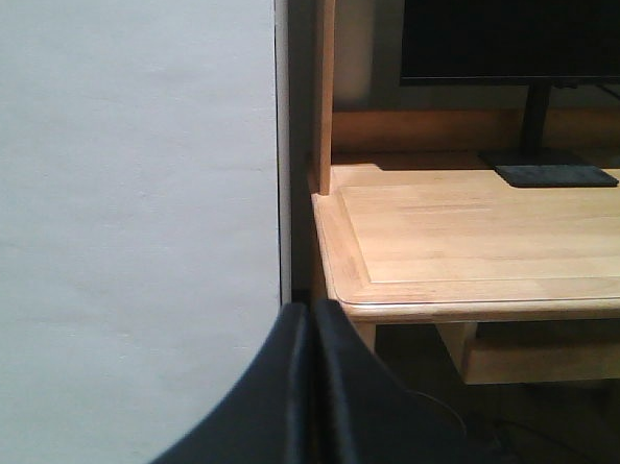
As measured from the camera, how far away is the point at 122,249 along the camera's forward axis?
80.7cm

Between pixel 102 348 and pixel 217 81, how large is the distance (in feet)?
1.62

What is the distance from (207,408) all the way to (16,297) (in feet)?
1.23

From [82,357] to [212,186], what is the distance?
15.13 inches

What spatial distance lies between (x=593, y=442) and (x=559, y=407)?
0.397ft

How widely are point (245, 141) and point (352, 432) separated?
2.295 ft

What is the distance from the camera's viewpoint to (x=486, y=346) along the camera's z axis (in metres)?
0.57

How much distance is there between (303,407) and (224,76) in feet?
2.22

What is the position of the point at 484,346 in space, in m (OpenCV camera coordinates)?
(0.188, 0.123, 0.568)

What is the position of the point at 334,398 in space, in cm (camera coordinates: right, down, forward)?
(0.4, 2.6, 8.2)

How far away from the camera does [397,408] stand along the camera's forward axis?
76 mm

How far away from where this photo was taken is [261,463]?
0.202ft

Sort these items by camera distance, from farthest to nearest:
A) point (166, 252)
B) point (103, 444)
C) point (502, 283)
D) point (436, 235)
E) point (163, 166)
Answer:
1. point (103, 444)
2. point (166, 252)
3. point (163, 166)
4. point (436, 235)
5. point (502, 283)

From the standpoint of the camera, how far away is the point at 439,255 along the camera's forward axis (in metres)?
0.62

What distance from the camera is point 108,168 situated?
748 millimetres

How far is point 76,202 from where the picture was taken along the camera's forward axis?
0.77 m

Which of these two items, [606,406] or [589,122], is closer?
[589,122]

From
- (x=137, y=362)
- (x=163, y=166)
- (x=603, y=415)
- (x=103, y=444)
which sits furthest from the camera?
(x=603, y=415)

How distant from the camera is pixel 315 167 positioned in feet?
2.69

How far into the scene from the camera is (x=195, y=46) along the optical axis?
682mm

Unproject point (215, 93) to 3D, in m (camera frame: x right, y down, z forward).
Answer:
(-0.131, -0.193, 0.711)

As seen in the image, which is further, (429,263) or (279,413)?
(429,263)

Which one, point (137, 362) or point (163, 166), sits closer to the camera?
point (163, 166)
